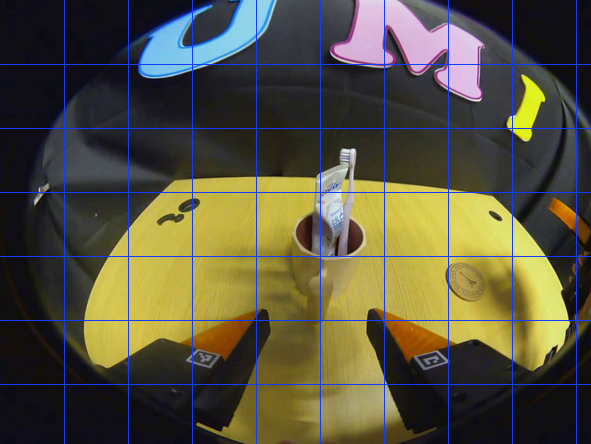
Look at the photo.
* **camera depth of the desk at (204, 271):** 267 mm.
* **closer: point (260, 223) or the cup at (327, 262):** The cup at (327, 262).
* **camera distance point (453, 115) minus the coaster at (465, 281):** 35 mm.
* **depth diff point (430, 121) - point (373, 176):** -164 mm.
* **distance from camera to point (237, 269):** 273 mm.
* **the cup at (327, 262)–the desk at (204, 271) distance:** 197 mm.
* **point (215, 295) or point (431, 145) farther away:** Point (431, 145).
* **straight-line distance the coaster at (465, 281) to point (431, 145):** 338 mm.
